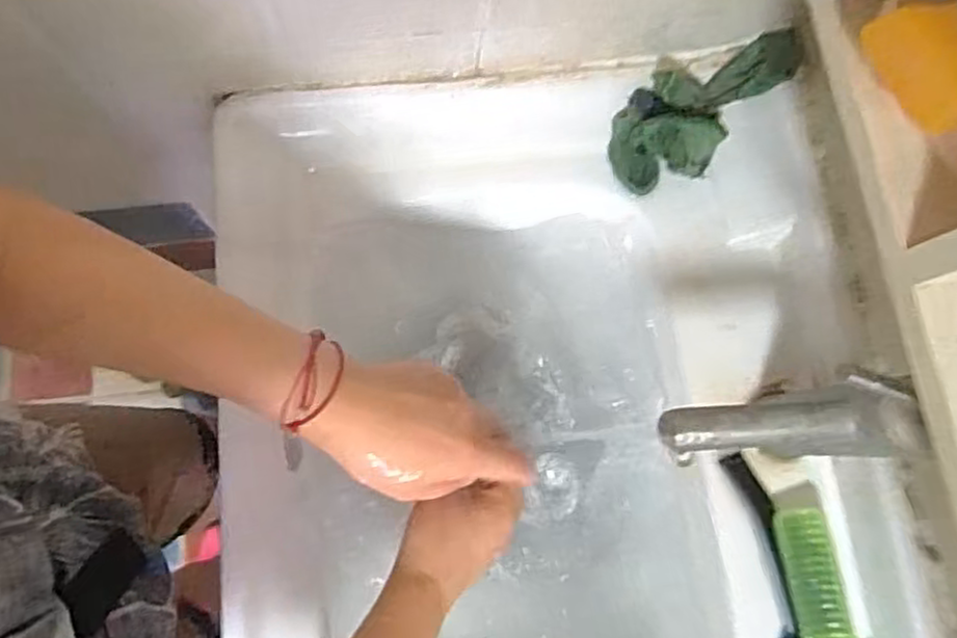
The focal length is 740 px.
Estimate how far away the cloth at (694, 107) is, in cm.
59.4
